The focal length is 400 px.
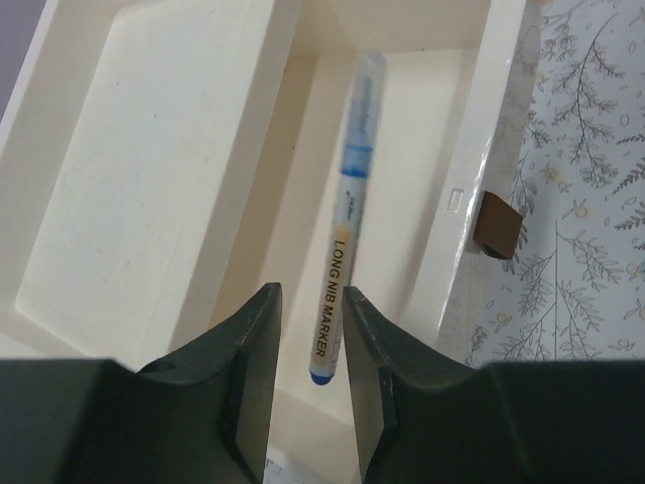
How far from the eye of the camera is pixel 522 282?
0.331 meters

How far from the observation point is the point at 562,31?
1.189 ft

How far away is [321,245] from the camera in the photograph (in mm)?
250

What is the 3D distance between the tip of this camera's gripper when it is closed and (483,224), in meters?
0.074

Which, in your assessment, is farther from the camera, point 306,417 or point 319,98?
point 319,98

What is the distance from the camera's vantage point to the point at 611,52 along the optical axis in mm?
337

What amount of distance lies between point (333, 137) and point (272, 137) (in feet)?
0.165

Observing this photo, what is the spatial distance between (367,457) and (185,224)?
0.142 m

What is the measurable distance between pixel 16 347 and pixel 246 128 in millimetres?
175

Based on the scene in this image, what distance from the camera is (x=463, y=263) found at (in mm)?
149

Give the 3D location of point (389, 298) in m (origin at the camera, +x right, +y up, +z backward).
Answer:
(0.042, -0.030, -0.219)

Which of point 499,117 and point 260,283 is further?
point 260,283

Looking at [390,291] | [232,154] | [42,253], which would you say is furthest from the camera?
[42,253]

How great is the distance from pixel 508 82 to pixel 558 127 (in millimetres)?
240

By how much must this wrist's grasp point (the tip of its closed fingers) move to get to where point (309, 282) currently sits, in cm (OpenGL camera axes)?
(-0.2, -0.5, -9.9)

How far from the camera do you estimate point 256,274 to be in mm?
267

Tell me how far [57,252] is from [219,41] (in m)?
0.174

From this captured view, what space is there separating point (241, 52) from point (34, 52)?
0.178 m

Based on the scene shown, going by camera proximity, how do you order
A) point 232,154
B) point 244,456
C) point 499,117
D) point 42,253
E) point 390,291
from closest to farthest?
point 244,456, point 499,117, point 232,154, point 390,291, point 42,253

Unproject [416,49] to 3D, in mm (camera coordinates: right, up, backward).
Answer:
(64, 123, -248)

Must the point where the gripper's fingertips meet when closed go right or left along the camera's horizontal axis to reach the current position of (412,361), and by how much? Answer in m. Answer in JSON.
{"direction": "right", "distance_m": 0.021}

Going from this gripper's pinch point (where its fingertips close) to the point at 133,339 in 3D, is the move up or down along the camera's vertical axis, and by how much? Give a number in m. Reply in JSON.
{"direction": "down", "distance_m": 0.030}

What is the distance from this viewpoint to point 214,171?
7.37 inches

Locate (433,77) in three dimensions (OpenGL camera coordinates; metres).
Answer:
(0.072, 0.102, -0.238)

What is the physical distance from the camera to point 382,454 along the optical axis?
64 millimetres

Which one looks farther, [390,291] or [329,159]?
[329,159]

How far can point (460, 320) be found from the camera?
163mm
